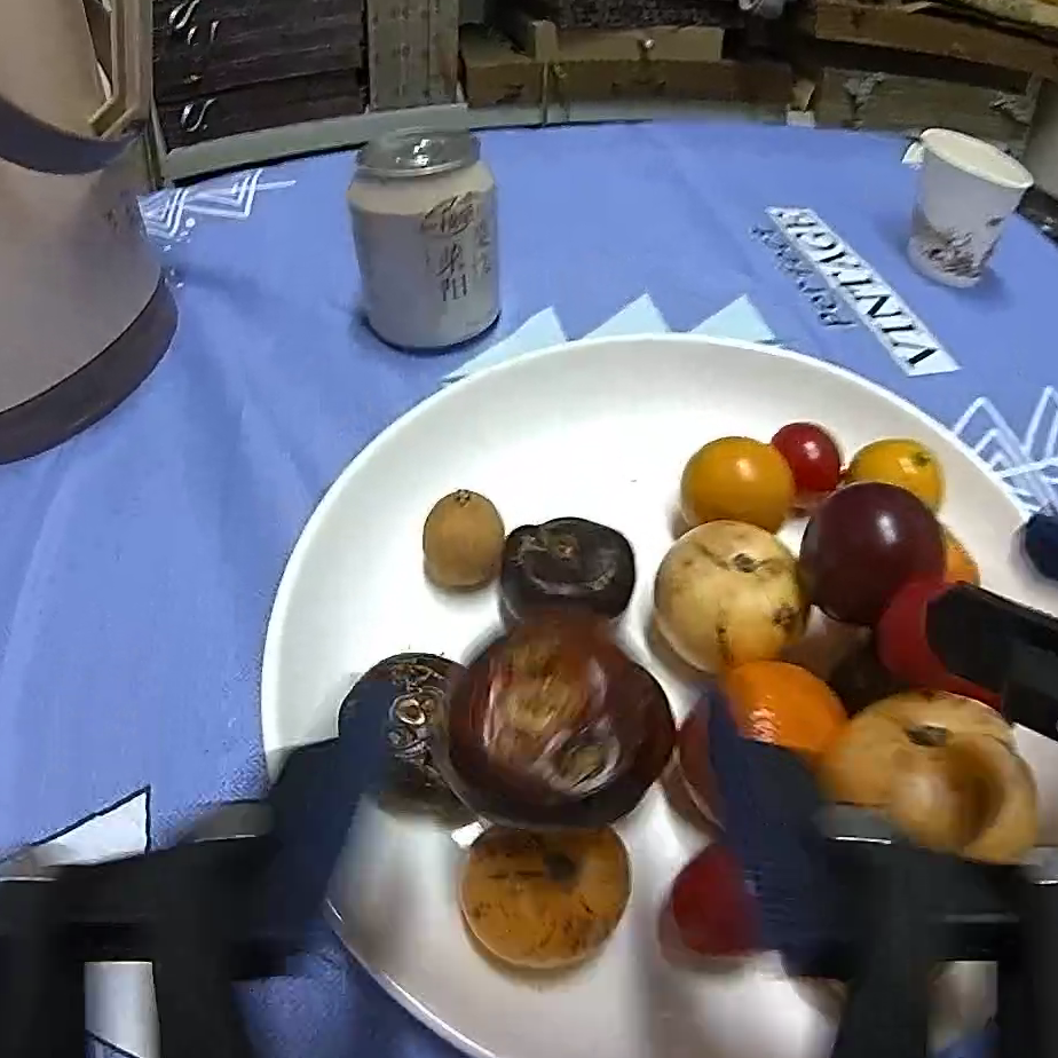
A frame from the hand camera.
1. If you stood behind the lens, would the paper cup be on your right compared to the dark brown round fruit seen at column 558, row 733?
yes
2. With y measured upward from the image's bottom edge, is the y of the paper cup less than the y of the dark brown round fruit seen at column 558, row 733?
no
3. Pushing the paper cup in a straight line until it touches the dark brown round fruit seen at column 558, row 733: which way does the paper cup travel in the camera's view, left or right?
left
